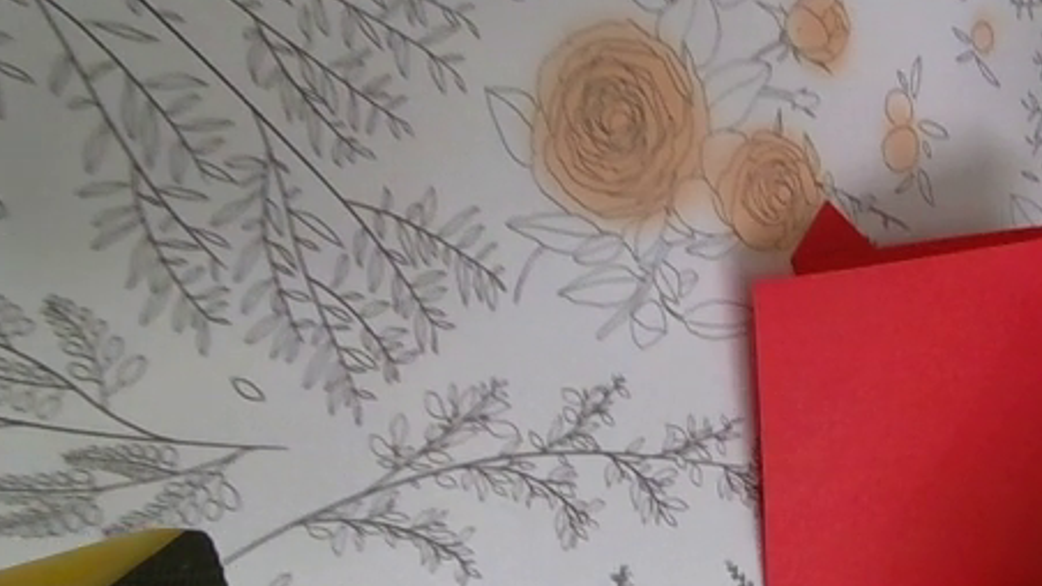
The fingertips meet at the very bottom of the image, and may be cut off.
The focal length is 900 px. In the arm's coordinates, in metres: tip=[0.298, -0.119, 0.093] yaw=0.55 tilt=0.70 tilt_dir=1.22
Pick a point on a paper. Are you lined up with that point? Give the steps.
Paper: pixel (932, 464)
Spot straight below the gripper: (408, 415)
Offset right in the picture ≈ 0.116 m
Offset up in the picture ≈ -0.024 m
Picture right, in the arm's axes = (cos(yaw), sin(yaw)) = (cos(0.55), sin(0.55)) = (0.853, 0.523)
Picture up, in the arm's axes = (-sin(yaw), cos(yaw)) = (-0.523, 0.853)
Move = offset right × picture right + offset up × picture up = 0.116 × (0.853, 0.523) + (-0.024) × (-0.523, 0.853) = (0.112, 0.040) m
New position = tip + move = (0.298, -0.119) + (0.112, 0.040) = (0.410, -0.079) m
Length of the move = √(0.112² + 0.040²) = 0.119 m
Lined up (within 0.02 m)? 0.119 ≥ 0.02, so no
